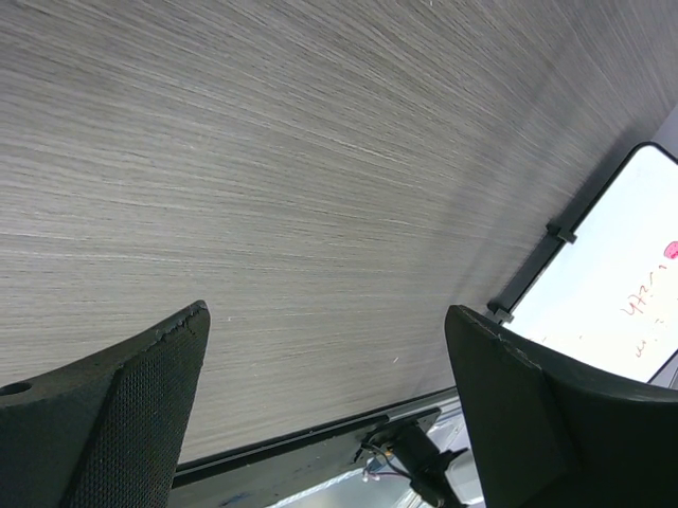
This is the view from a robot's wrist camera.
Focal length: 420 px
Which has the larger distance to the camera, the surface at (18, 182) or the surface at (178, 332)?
the surface at (18, 182)
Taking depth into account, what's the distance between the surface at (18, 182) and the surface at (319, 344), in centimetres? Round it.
approx. 29cm
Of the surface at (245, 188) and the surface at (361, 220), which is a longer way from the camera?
the surface at (361, 220)
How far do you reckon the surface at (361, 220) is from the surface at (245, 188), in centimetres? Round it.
approx. 12cm
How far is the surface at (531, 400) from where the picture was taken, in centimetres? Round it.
approx. 9cm
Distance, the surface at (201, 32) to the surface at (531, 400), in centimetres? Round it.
approx. 21cm
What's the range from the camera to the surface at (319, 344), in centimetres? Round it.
approx. 42cm
